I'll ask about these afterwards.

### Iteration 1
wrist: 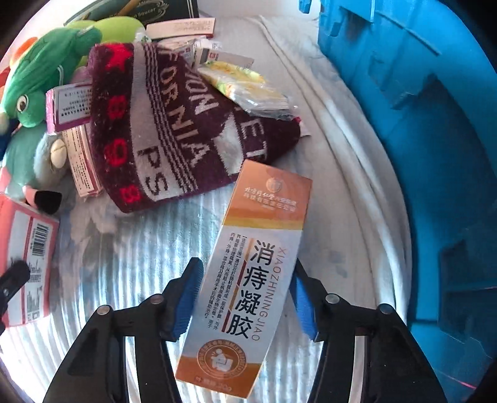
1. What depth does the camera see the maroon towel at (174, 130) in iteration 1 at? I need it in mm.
114
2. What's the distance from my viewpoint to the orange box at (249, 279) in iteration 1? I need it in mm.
91

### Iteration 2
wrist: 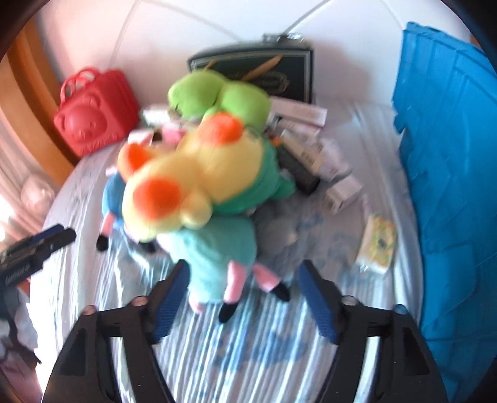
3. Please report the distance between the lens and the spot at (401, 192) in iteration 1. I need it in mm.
123
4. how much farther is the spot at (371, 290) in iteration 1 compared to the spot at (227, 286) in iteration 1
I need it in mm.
22

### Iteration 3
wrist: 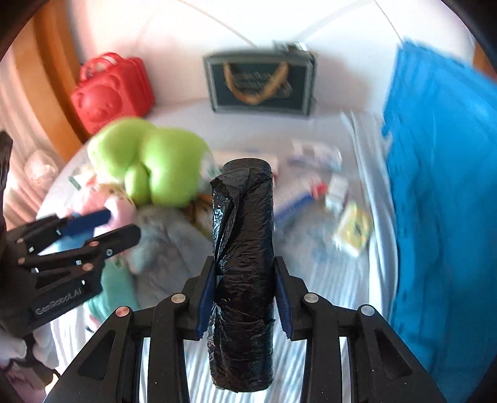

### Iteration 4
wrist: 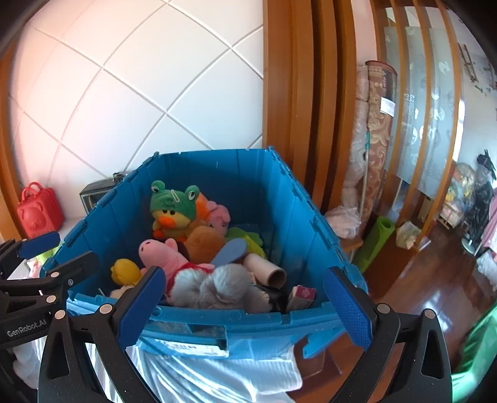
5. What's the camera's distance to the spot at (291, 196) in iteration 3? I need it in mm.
297
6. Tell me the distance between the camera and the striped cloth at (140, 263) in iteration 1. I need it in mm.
125
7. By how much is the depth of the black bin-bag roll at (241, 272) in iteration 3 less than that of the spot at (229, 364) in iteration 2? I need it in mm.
83
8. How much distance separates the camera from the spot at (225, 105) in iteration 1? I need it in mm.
113
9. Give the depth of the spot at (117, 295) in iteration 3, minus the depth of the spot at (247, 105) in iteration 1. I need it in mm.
56
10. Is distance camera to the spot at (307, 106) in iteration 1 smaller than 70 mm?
No.
